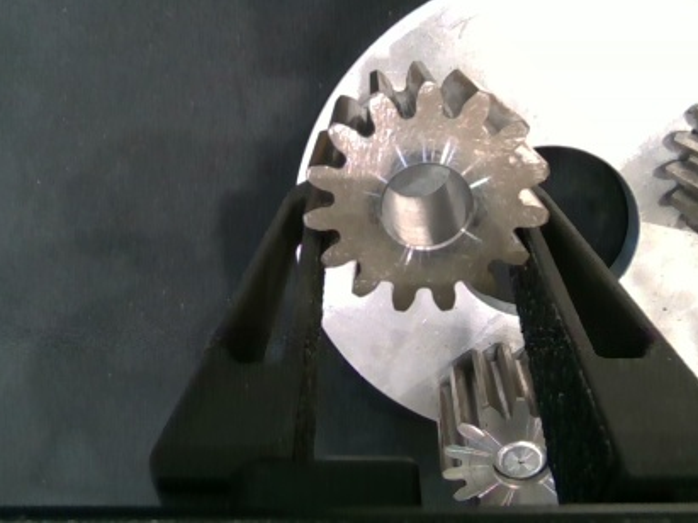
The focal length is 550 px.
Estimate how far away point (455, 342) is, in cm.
15.6
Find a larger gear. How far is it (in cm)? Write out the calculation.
Pixel: (415, 148)
Edge pixels: (392, 283), (473, 83)
Size in the image = √((473 - 392)² + (283 - 83)²) = 216 px
Real size ≈ 3.8 cm
Distance from the camera = focal length × real size / size in the image = 550 × 3.8 / 216 = 9.7 cm
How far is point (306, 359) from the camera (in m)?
0.08
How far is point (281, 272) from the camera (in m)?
0.10
